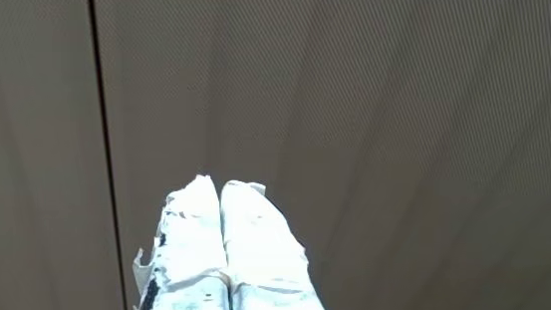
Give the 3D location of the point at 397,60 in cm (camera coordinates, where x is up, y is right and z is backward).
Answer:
(4.5, 5.7, -33.9)

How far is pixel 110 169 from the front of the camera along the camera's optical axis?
0.366 meters

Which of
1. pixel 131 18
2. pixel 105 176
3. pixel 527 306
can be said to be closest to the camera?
pixel 131 18

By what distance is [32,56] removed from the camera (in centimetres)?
29.8

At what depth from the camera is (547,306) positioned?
22.40 inches

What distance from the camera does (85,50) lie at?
0.301 m

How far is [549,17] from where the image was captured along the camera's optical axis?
1.094 ft

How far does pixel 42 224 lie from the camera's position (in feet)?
1.291

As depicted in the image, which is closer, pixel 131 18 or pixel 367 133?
pixel 131 18

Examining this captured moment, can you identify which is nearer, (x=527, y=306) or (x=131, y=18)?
(x=131, y=18)

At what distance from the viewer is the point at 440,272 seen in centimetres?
50.5

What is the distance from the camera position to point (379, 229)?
45.0cm

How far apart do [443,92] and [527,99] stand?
0.156 feet

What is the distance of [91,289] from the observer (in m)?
0.459

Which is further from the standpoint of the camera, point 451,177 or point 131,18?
point 451,177

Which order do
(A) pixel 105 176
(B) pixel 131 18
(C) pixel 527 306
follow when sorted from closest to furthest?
(B) pixel 131 18, (A) pixel 105 176, (C) pixel 527 306

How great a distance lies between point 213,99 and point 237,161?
0.168ft

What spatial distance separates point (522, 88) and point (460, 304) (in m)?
0.242

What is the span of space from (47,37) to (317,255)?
254 mm

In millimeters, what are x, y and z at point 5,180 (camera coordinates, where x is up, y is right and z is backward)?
(-14, -158, -358)

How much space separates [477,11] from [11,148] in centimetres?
24.2

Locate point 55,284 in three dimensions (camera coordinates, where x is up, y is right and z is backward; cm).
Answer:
(-9.4, -16.1, -44.8)

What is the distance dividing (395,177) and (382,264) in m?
0.101
